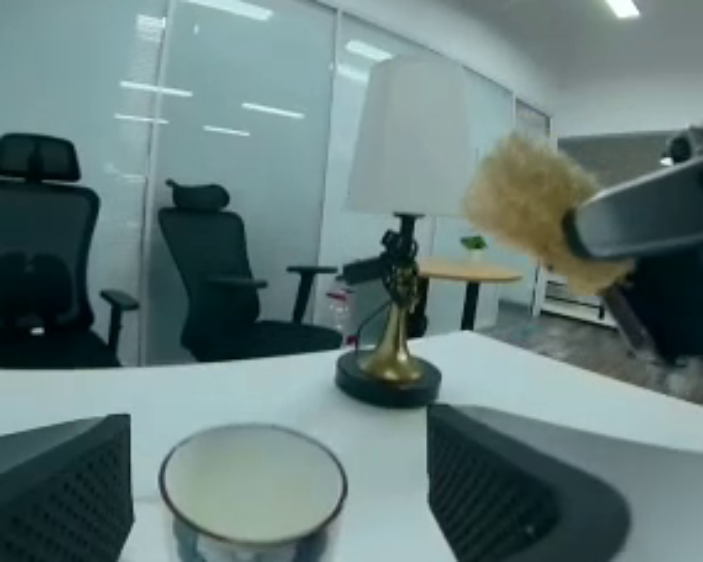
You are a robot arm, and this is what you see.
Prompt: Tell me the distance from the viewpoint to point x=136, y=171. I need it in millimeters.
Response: 1647mm.

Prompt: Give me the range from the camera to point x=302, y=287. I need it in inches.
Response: 68.5in.

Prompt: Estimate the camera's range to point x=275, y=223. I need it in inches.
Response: 85.8in.

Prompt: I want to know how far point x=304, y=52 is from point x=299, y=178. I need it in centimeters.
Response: 81.6cm.

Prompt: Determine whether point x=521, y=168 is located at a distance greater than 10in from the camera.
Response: No.

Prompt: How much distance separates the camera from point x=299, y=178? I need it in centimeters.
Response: 221.9cm.

